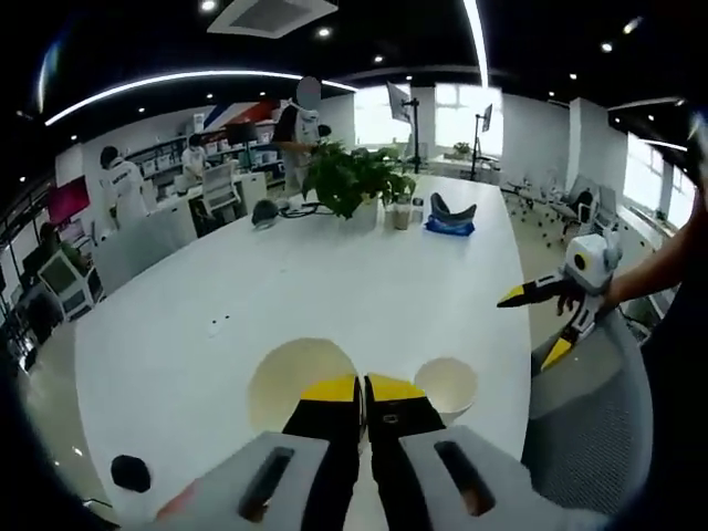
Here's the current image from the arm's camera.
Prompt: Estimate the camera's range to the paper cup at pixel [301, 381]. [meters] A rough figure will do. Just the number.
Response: 0.13

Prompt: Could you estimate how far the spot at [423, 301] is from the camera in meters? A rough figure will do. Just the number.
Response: 0.48

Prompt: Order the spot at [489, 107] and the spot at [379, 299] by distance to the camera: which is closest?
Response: spot at [379, 299]

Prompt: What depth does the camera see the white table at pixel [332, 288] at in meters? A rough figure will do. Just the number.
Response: 0.54

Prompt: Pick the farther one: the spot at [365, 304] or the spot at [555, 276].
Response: spot at [365, 304]

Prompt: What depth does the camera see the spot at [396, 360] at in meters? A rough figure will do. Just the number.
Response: 0.36

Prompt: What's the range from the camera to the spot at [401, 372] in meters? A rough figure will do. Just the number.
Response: 0.34

